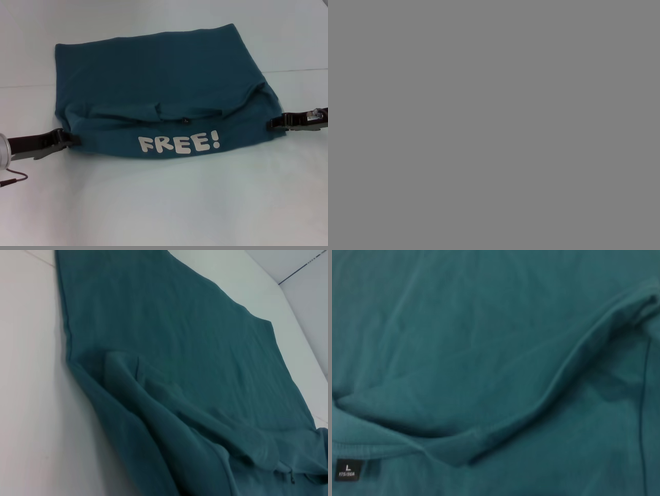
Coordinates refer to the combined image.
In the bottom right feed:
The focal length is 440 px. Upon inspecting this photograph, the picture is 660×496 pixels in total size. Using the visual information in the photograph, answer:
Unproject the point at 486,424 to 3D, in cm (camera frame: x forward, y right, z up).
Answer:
(27.8, -0.6, -3.2)

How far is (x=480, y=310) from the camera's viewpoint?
331 millimetres

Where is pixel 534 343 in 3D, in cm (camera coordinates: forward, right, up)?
(29.4, 2.6, 2.0)

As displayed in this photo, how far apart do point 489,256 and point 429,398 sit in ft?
0.421

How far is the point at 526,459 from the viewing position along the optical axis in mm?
254

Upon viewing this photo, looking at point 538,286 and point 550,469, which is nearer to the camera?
point 550,469

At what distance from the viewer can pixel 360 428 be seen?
31.9 cm

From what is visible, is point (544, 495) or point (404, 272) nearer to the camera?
point (544, 495)

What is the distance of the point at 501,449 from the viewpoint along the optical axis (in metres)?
0.264

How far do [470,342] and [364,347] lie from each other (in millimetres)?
98

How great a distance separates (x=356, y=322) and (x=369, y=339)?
0.095ft

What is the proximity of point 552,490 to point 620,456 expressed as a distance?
4.0 centimetres

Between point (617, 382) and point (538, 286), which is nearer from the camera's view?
point (617, 382)

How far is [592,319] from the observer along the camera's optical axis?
28.2 centimetres

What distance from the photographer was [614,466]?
0.757ft

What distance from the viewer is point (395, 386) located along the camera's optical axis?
1.078 ft

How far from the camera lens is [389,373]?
0.338m
